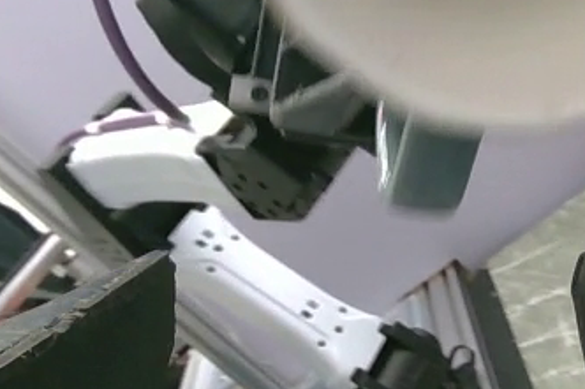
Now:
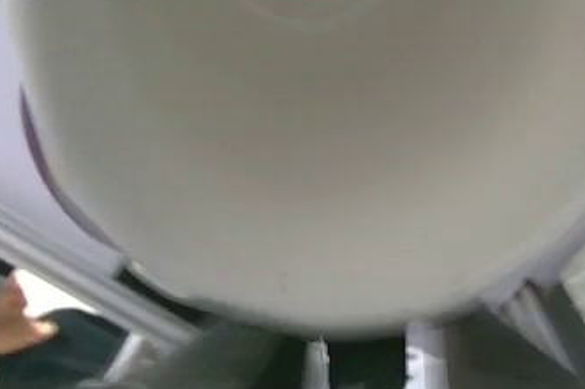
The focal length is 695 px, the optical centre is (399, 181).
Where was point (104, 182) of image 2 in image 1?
moved
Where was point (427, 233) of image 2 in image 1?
moved
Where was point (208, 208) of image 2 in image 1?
moved
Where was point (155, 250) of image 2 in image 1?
moved
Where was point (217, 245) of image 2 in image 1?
moved
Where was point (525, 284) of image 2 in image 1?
[452, 264]
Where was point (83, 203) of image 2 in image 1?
moved
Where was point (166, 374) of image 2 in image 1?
on the gripper
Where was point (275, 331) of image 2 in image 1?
on the gripper
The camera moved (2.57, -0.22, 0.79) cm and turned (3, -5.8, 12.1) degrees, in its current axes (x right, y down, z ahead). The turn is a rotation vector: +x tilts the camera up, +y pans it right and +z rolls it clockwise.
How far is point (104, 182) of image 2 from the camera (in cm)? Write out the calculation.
Match in image 1: it moved, so can't triangulate
Estimated depth ≈ 8.4 cm
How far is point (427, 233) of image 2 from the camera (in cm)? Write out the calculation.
Match in image 1: it moved, so can't triangulate
Estimated depth ≈ 9.7 cm
